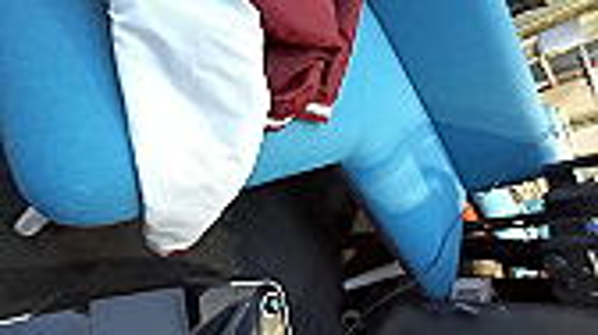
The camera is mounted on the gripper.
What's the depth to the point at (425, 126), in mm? The camera is 1082 mm from the point at (425, 126).
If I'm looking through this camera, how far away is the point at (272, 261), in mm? It's roughly 1123 mm from the lens.
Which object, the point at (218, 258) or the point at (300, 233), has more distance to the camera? the point at (300, 233)
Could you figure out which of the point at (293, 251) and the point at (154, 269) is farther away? The point at (293, 251) is more distant.
